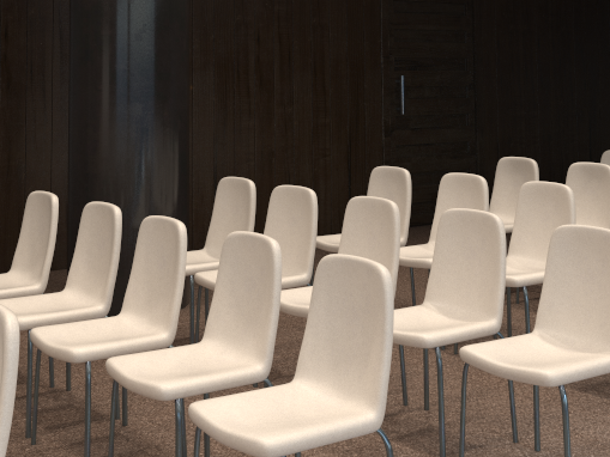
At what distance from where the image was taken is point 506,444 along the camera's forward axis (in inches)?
181

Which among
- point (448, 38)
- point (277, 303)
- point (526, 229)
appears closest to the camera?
point (277, 303)

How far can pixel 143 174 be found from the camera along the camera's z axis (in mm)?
6618

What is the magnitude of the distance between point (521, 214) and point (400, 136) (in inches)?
173

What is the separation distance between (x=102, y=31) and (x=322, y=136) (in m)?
3.58

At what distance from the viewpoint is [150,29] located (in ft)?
21.4

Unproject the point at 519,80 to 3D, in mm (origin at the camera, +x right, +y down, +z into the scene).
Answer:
(2295, -1562, 11312)

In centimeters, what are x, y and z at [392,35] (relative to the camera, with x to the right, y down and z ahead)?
(86, -185, 1016)

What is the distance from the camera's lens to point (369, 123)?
10.1m

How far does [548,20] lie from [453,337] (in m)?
7.90

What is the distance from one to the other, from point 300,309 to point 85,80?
99.3 inches

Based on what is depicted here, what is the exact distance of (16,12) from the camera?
7.74m

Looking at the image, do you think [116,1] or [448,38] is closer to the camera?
[116,1]

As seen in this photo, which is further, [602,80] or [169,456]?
[602,80]

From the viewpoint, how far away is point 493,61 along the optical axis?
36.2ft

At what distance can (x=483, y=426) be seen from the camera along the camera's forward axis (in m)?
4.81

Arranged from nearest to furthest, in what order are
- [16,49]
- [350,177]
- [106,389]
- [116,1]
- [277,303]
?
[277,303] → [106,389] → [116,1] → [16,49] → [350,177]

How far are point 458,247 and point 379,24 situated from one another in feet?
18.3

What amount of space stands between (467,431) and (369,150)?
557cm

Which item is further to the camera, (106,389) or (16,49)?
(16,49)

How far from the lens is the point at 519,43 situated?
1127 centimetres

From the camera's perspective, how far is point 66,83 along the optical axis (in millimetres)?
8084

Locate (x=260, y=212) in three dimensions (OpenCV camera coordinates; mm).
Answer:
(-388, -142, 9382)
